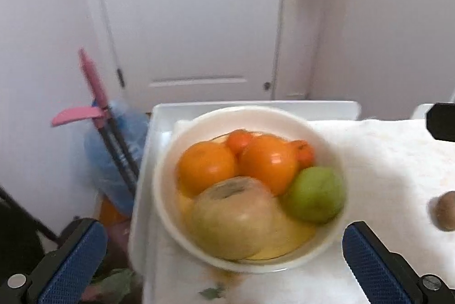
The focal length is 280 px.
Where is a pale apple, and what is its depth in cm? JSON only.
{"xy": [235, 216], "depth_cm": 20.0}
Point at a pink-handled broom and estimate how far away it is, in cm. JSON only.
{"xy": [90, 81], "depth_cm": 39.6}
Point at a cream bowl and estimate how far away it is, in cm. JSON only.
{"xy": [246, 112], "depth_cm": 33.6}
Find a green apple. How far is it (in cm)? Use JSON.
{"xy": [315, 194], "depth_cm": 23.8}
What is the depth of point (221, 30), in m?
1.143
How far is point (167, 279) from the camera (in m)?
0.226
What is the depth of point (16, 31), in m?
0.553
